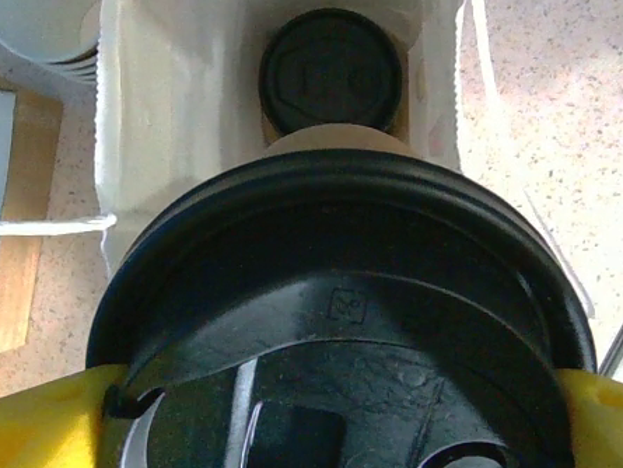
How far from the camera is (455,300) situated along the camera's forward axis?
69mm

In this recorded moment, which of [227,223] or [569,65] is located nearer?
[227,223]

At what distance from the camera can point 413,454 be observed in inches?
3.03

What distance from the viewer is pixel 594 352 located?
0.290ft

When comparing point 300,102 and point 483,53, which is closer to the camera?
point 300,102

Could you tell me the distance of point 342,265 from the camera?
0.227 ft

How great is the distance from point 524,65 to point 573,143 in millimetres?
71

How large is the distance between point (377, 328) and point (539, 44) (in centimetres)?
40.4

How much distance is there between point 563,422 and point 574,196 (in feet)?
1.21

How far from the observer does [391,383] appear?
0.240 ft

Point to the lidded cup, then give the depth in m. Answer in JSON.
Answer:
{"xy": [332, 342], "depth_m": 0.071}

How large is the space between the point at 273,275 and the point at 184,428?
0.03 meters

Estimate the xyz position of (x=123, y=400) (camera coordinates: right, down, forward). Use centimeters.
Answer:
(-2.6, 2.3, 7.7)

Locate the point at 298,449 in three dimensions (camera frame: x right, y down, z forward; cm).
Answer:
(-0.2, 3.0, 7.9)

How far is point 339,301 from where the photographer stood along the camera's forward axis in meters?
0.07

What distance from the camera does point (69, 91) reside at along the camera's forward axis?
45.7 cm

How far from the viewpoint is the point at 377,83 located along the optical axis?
0.32 meters

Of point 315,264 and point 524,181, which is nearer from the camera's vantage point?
point 315,264
